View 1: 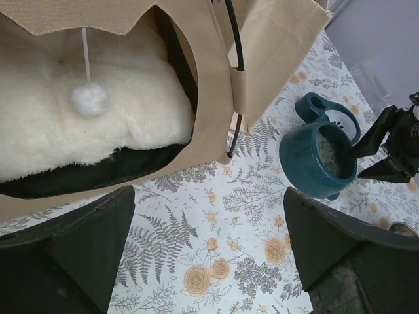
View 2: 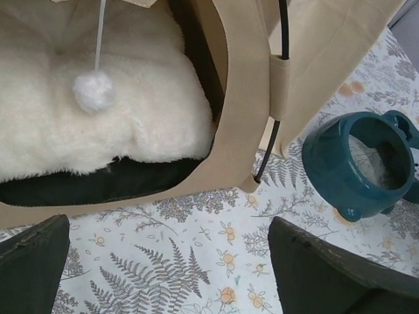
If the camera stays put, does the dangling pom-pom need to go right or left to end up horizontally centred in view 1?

right

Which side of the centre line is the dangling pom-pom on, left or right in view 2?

left

